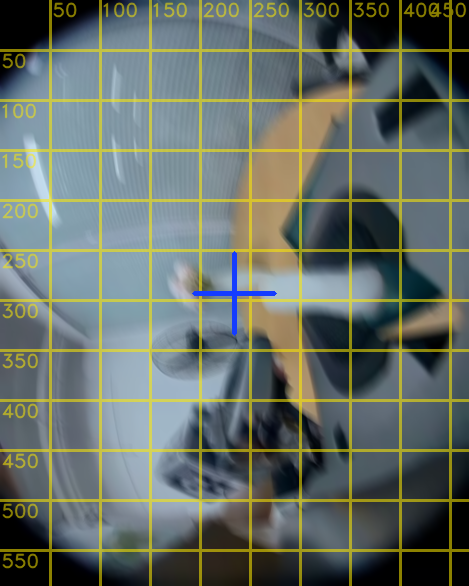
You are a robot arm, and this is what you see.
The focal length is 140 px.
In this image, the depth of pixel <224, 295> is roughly 140.9 cm.
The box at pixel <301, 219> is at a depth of 23.7 cm.
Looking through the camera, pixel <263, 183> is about 42.5 cm away.
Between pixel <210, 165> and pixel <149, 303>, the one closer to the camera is pixel <210, 165>.
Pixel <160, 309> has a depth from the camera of 126.2 cm.
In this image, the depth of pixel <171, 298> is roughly 119.8 cm.
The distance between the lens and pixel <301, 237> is 24.8 cm.
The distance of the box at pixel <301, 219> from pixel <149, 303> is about 130.0 cm.
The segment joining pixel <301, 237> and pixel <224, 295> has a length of 118.9 cm.
